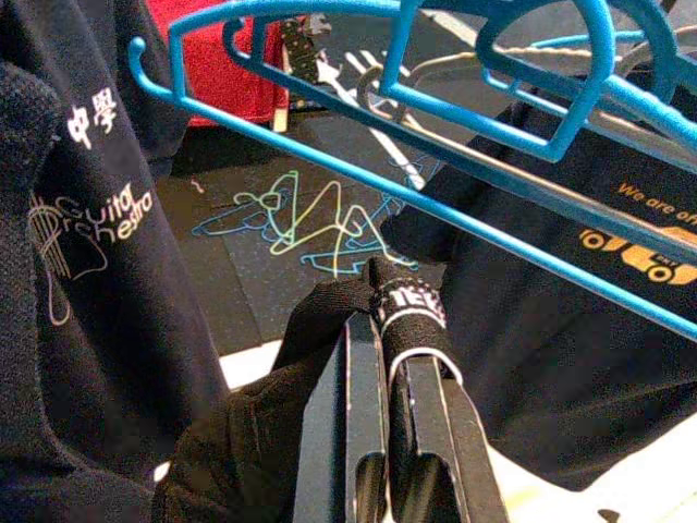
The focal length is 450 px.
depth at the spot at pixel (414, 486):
2.7 in
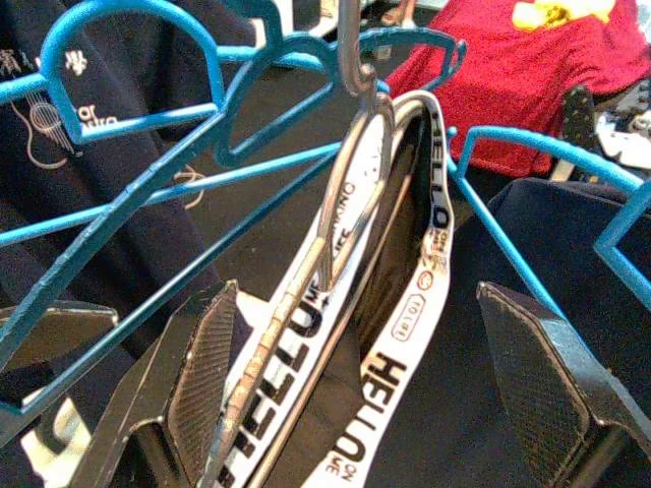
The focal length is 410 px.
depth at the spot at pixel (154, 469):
2.7 in
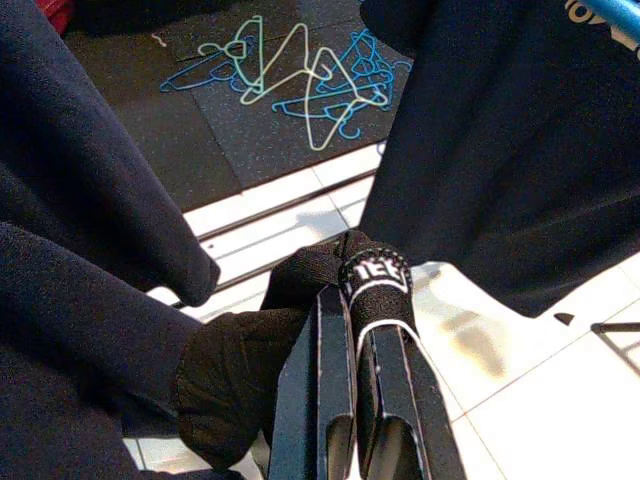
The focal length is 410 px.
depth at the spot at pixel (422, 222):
25.6 in
